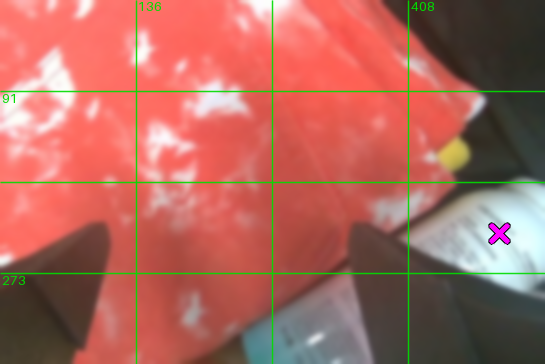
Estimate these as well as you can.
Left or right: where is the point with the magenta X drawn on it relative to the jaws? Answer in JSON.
{"estimate": "right"}
